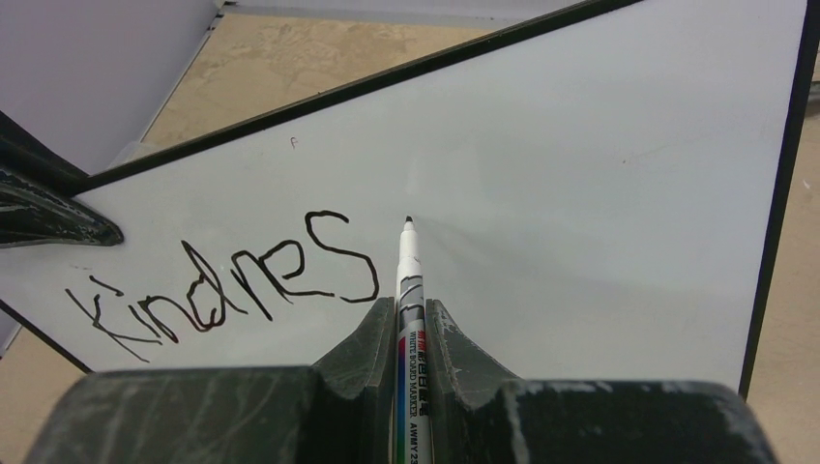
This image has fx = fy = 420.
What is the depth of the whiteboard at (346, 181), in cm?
19.8
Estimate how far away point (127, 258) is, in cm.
23.7
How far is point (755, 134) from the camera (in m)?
0.170
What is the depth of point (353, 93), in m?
0.179
